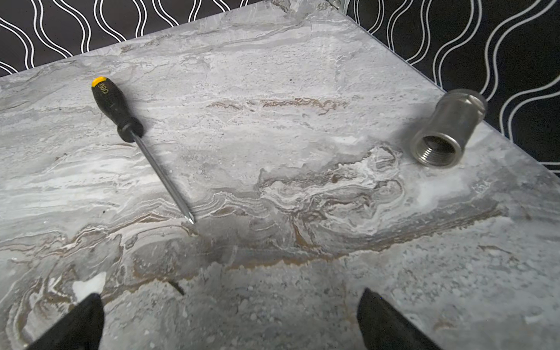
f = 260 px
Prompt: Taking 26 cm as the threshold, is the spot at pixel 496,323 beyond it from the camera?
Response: no

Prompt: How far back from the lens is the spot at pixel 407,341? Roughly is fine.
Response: about 8 cm

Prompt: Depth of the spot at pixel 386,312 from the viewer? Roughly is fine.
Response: about 9 cm

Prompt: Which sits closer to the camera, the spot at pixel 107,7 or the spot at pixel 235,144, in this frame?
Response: the spot at pixel 235,144

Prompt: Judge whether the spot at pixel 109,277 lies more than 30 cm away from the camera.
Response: no

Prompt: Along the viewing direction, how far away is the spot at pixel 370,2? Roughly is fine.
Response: about 32 cm

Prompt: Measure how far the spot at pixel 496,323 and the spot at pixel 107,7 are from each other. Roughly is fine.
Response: about 48 cm

